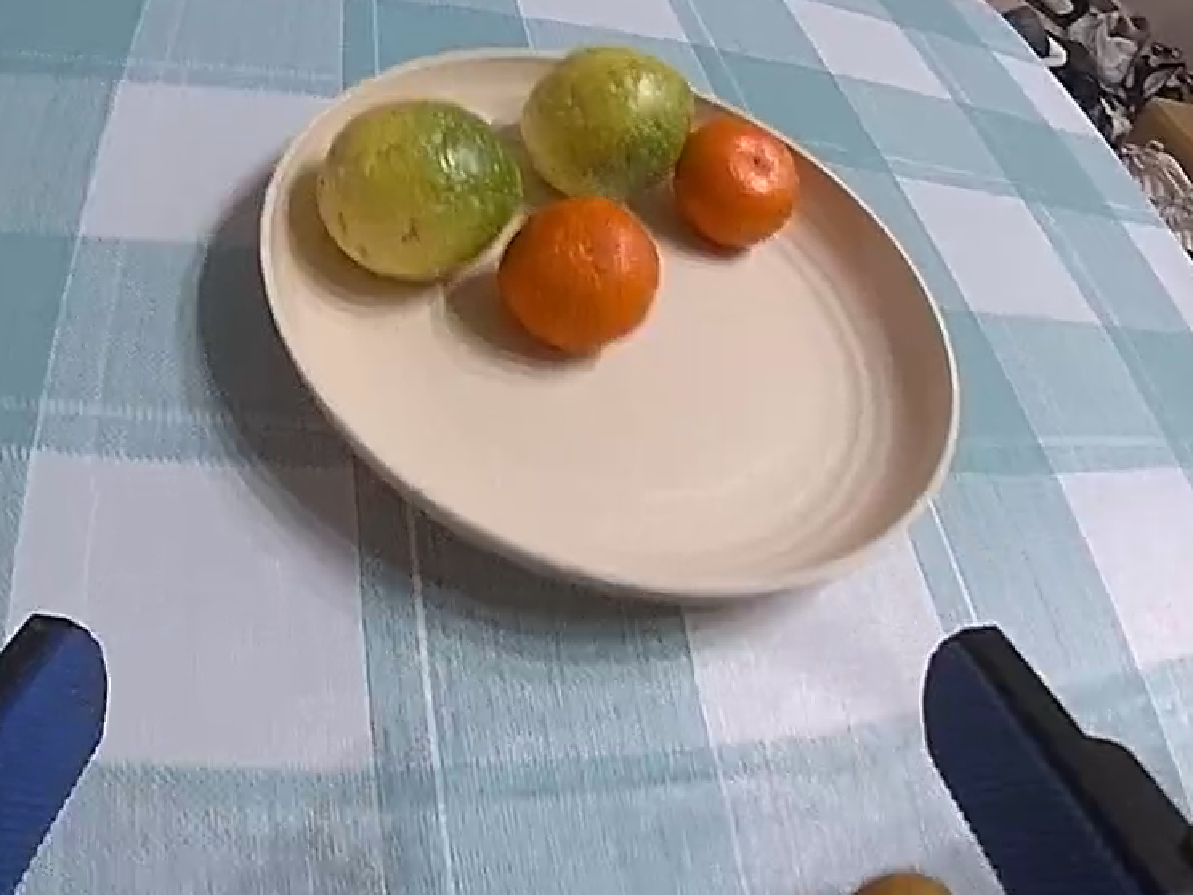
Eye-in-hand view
Prompt: If I poke the cream plate at (776, 417) on its right side, will it slide toward the centre of the photo?
Response: Yes

Prompt: To slide the cream plate at (776, 417) away from the centre of the photo, which side of it should you push on, right or left?
Response: Left

